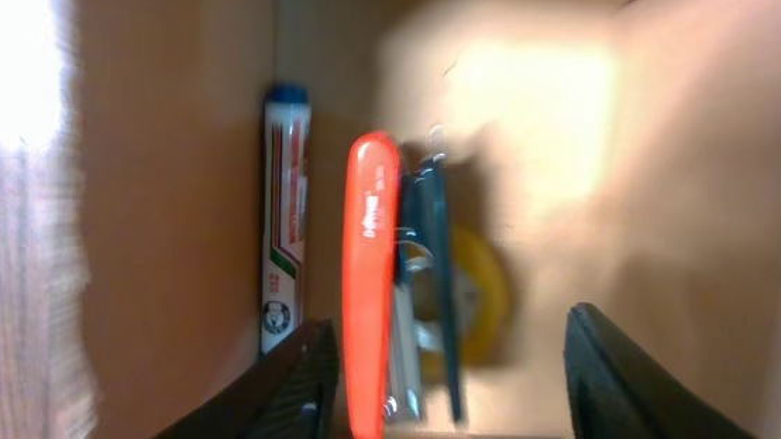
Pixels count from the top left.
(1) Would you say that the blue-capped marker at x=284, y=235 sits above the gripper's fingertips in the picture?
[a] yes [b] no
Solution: a
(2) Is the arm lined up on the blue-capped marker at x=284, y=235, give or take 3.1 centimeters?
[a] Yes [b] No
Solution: b
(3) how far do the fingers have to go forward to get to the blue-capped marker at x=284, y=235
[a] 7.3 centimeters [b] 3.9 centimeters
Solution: a
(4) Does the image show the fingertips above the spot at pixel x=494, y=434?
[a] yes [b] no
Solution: a
